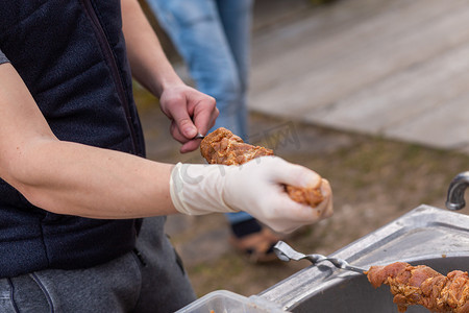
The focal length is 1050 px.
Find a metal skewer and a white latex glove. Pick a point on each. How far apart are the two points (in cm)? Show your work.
Metal skewer: pixel (313, 259), depth ≈ 135.4 cm
White latex glove: pixel (249, 192), depth ≈ 105.2 cm
Offset across the image ≈ 12.9 cm
Depth offset = 135.4 − 105.2 = 30.2 cm
Total distance = √(offset across the image² + depth offset²) = √(12.9² + 30.2²) = 32.8 cm
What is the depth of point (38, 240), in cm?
130.8
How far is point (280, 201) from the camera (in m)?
1.034
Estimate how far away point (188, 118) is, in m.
1.434
